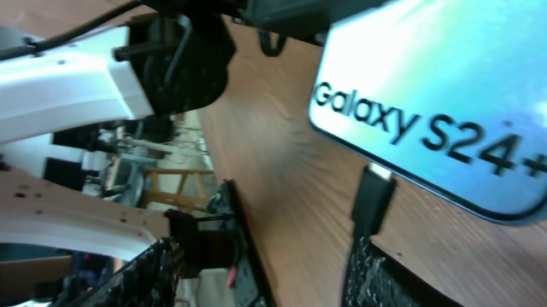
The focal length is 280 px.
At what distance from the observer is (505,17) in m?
0.055

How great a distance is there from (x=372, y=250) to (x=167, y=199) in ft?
6.288

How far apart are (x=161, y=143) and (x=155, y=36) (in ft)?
8.896

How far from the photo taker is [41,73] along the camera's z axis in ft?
0.594

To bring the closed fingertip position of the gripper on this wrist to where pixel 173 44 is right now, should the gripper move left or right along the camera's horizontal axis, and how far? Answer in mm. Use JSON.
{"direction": "left", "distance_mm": 64}

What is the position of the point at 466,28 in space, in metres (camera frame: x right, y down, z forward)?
(0.043, -0.027, 0.060)

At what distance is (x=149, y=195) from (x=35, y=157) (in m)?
1.110

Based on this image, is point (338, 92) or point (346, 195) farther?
point (346, 195)

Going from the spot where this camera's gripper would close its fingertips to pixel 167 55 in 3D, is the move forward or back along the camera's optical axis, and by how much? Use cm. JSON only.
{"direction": "forward", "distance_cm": 9.1}

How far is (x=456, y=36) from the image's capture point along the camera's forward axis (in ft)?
0.204

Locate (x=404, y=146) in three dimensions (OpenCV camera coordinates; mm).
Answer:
(35, -2, 72)

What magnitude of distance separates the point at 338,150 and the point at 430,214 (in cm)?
13.7

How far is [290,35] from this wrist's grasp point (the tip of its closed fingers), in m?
0.082

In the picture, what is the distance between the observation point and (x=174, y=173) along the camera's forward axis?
2.107 m

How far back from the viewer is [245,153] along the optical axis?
563 mm

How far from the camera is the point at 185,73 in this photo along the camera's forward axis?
19.3cm

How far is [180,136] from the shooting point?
2973mm

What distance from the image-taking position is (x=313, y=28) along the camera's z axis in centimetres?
10.0

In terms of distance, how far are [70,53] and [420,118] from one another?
222 millimetres

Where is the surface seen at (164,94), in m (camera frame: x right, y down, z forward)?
(-0.078, -0.042, 0.201)

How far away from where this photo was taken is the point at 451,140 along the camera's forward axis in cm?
6.3

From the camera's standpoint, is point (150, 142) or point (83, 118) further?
point (150, 142)

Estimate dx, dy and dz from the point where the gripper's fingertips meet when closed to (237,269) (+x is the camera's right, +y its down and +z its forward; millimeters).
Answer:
(-56, 159, 360)

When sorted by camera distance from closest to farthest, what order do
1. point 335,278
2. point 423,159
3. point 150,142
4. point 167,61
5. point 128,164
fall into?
point 423,159 < point 167,61 < point 335,278 < point 128,164 < point 150,142

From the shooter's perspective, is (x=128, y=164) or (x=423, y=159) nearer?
(x=423, y=159)

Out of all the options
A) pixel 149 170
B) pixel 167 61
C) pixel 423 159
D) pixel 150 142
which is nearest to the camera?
pixel 423 159

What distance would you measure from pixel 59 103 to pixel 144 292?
18.5 centimetres
